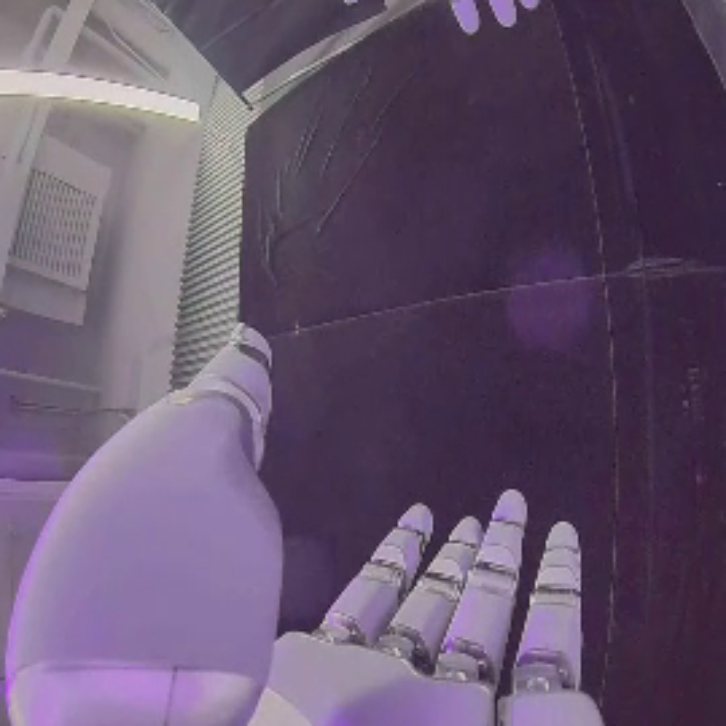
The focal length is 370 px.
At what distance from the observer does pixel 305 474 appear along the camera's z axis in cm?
95.4

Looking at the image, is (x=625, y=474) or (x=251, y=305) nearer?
(x=625, y=474)

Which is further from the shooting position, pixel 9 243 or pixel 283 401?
pixel 9 243

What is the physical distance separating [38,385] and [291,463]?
5.275 ft

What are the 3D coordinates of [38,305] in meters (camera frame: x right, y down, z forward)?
(-1.730, -0.325, 1.492)

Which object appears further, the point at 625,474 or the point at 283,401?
the point at 283,401

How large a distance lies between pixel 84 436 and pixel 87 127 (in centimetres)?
154.0

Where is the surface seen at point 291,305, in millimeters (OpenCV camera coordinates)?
(-212, -143, 1091)

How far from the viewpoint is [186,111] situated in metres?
1.628

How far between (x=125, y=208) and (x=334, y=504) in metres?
2.026

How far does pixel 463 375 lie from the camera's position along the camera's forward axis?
75.6 cm

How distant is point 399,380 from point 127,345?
1.631 m

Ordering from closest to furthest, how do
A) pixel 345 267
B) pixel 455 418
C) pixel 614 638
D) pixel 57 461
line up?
pixel 614 638, pixel 455 418, pixel 345 267, pixel 57 461

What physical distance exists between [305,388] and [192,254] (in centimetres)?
98.2

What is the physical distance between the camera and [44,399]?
149.0cm

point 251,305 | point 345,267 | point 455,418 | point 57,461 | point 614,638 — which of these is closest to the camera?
point 614,638

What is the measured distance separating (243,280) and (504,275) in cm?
89.2

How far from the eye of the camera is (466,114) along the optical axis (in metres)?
0.826

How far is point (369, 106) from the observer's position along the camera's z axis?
1013 millimetres

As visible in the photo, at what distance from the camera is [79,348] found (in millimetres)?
1695

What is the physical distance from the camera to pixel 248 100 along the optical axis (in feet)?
4.641

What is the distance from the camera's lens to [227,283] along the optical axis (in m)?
1.355

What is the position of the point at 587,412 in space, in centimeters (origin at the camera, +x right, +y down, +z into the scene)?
(40.9, 5.9, 60.6)
